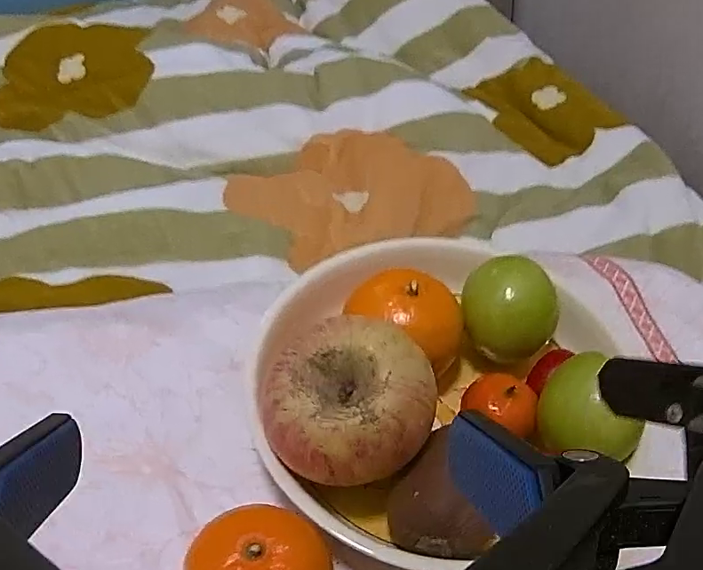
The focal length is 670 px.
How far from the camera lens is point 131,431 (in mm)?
313

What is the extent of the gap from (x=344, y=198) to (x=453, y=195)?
12.6 centimetres

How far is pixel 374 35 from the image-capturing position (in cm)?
106.3

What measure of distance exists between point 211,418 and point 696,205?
0.660 metres

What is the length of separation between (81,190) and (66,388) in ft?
1.519

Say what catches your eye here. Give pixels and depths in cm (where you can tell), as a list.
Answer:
- cream bowl (291, 312)
- brown kiwi (432, 508): 25.6 cm
- large apple (346, 399): 25.7 cm
- floral striped quilt (98, 152): 77.2 cm
- towel (98, 376): 33.6 cm
- loose orange (259, 553): 23.3 cm

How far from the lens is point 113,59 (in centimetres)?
85.8

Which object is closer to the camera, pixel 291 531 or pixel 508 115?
pixel 291 531

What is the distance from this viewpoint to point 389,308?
317mm

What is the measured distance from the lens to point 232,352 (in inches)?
13.98

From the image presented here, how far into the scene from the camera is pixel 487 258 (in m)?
0.379

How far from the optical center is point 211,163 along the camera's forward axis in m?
0.780

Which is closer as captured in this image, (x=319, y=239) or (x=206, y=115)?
(x=319, y=239)

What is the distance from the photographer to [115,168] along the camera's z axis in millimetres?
754

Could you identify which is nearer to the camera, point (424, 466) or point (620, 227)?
point (424, 466)

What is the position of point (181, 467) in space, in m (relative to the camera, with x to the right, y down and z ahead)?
(-0.080, 0.088, 0.302)

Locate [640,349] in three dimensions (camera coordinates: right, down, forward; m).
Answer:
(0.177, 0.039, 0.377)

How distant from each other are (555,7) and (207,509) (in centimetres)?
131.6
